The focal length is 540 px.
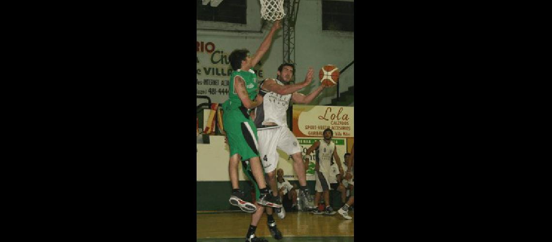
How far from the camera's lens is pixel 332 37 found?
6727mm

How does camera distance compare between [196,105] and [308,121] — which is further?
[308,121]

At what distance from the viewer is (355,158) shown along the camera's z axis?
217 inches

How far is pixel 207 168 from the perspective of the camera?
6219 millimetres

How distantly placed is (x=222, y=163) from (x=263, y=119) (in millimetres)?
712

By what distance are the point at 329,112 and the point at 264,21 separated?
149 centimetres

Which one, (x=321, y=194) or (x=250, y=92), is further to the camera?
(x=321, y=194)

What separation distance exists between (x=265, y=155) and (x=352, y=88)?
49.8 inches

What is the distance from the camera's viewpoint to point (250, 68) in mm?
6102

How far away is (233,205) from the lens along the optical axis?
6109mm

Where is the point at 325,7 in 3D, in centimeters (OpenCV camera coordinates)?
(63, -145, 693)

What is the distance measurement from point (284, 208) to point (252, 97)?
5.08 feet

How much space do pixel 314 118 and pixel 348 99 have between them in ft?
1.62

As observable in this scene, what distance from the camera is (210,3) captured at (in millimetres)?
6875

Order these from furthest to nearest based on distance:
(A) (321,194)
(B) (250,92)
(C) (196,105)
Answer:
(A) (321,194) > (B) (250,92) > (C) (196,105)

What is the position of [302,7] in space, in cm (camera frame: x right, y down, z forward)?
(35, -146, 699)

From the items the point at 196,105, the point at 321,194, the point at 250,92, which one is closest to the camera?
the point at 196,105

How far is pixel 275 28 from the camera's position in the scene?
6555 millimetres

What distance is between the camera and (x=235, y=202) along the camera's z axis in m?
5.90

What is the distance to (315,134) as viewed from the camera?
6.95 metres

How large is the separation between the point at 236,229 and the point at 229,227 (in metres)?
0.11

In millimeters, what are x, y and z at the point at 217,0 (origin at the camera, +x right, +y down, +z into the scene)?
(-727, -1499, 6738)
